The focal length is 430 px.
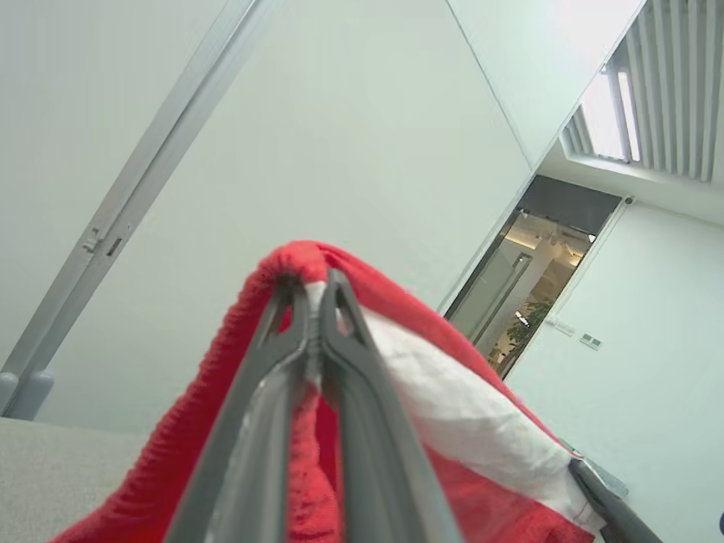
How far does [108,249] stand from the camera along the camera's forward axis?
595 mm

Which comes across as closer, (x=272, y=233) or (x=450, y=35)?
(x=272, y=233)

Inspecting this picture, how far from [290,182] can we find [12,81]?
456 millimetres

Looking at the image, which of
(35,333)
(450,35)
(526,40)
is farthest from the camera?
(526,40)

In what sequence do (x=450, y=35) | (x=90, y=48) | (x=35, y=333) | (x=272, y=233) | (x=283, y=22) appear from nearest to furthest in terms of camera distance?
(x=90, y=48) < (x=35, y=333) < (x=283, y=22) < (x=272, y=233) < (x=450, y=35)

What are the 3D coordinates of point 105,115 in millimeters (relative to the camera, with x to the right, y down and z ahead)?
(-348, -215, 521)

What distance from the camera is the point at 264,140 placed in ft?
2.342

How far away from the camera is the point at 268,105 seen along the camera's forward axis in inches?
27.27

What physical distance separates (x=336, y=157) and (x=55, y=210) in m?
0.511

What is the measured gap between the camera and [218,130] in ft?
2.125

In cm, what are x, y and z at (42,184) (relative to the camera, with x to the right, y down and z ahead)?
(-42.7, -11.7, 49.9)

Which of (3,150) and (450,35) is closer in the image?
(3,150)

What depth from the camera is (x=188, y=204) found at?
25.98 inches

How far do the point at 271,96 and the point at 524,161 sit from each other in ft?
2.785

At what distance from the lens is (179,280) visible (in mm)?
704

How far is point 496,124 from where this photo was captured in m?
1.142

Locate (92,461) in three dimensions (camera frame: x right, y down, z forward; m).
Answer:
(-0.261, 0.188, 0.377)

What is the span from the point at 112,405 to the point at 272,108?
0.604 meters

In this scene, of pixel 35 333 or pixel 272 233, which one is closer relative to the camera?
pixel 35 333

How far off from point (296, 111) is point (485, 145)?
61.6 cm

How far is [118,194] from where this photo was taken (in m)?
0.574

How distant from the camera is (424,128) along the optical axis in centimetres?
98.4

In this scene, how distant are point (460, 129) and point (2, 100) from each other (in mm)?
938
